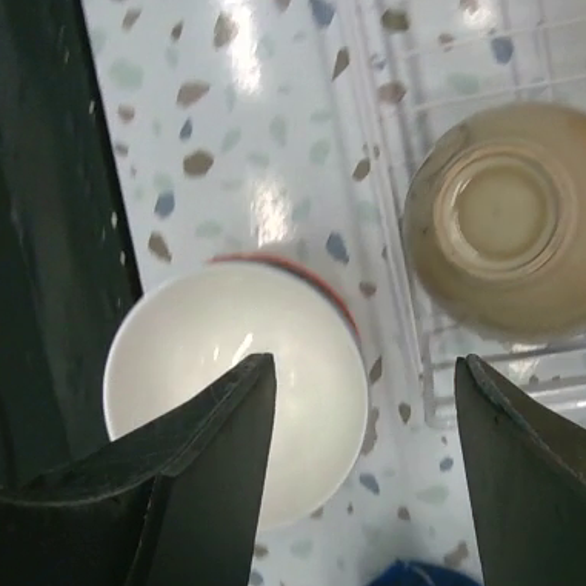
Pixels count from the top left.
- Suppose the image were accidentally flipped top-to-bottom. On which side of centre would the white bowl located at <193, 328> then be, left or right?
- left
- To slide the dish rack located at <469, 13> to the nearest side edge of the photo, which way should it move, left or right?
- right
